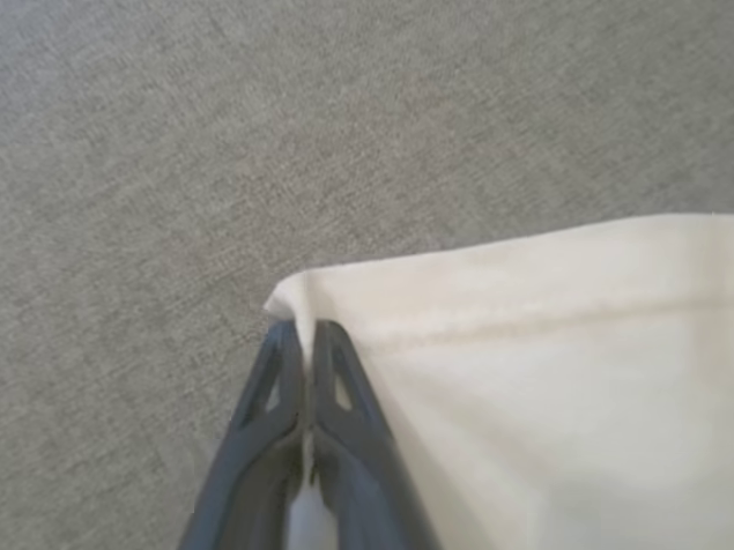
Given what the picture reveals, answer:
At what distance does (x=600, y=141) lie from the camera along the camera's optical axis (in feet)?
0.36

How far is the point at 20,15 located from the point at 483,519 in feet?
0.43

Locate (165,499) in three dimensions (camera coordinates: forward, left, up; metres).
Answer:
(0.086, 0.032, -0.036)

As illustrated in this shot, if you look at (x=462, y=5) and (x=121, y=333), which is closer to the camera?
(x=121, y=333)

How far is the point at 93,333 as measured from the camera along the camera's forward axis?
9.1cm

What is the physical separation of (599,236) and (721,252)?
0.02 m

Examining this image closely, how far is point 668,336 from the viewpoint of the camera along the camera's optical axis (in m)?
0.10

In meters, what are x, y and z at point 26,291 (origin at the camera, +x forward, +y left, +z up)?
(0.092, 0.059, -0.003)

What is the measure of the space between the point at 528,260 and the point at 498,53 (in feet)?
0.14

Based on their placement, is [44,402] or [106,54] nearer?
[44,402]

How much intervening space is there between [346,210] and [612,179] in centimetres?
5.0

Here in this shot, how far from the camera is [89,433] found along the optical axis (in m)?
0.09

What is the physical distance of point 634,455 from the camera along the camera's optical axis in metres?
0.10

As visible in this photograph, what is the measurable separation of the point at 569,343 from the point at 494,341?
1.3cm

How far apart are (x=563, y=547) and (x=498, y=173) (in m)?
0.06

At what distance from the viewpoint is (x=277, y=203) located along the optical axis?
101mm

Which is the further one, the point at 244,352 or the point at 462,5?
the point at 462,5

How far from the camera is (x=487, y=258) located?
0.340 ft

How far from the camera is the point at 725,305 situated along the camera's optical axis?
0.11 metres

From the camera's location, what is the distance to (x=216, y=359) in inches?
3.64

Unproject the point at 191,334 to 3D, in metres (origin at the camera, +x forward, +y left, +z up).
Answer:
(0.093, 0.030, -0.010)
